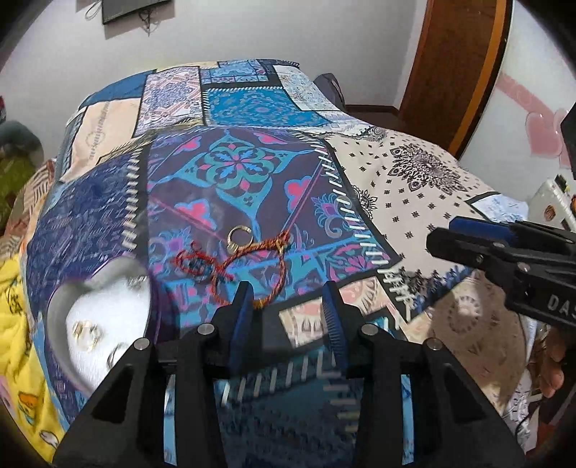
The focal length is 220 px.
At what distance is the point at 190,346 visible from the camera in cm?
6.6

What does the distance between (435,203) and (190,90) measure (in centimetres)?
59.5

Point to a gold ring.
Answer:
(240,236)

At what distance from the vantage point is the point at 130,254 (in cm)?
14.7

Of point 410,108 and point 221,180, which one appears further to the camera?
point 410,108

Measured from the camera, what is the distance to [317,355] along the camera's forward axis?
0.396 feet

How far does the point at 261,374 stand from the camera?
112 mm

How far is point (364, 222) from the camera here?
202mm

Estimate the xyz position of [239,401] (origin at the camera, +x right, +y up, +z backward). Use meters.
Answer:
(-0.029, -0.098, -0.098)

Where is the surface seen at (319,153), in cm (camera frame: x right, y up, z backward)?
(3.3, 8.5, -22.5)

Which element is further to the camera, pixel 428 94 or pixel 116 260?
pixel 428 94

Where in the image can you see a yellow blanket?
[14, 317]

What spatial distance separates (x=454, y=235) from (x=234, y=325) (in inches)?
4.89

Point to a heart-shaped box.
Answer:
(104, 317)

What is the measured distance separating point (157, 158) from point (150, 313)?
0.167 meters

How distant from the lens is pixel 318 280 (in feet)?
0.526

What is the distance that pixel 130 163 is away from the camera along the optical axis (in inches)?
7.28

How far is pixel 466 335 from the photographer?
0.116 meters

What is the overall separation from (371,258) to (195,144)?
211 mm

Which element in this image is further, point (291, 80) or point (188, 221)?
point (291, 80)
